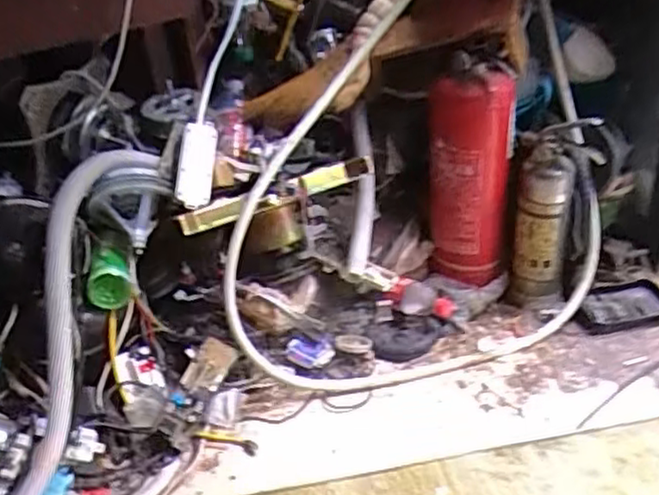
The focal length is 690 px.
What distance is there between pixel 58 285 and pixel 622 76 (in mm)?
1110

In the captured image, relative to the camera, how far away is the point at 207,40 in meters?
1.151

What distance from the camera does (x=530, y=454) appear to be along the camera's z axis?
0.420 metres

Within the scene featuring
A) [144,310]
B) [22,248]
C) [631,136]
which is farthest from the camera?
[631,136]

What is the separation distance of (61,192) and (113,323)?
22.1 cm

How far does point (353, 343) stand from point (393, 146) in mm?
436

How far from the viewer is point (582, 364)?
3.876 ft

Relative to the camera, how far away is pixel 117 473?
1.026 meters

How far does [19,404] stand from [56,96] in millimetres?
499

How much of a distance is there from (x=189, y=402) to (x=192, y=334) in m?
0.142

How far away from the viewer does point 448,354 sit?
122.5 centimetres

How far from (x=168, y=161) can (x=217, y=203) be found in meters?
0.104

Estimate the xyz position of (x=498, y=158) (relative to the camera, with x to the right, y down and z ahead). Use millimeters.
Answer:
(302, -160, 1246)

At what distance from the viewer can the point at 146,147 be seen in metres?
1.178

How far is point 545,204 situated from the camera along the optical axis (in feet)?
4.063

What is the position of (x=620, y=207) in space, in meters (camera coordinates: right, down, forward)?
(0.580, -0.080, 1.395)

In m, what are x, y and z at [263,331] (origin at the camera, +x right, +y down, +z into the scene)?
(-0.115, 0.146, 1.198)

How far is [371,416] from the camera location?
3.724ft

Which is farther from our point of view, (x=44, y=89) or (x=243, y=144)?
(x=243, y=144)

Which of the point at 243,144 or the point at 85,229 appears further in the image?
the point at 243,144

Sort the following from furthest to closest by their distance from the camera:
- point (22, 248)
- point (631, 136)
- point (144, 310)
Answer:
point (631, 136) > point (144, 310) > point (22, 248)

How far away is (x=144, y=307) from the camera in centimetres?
115.6
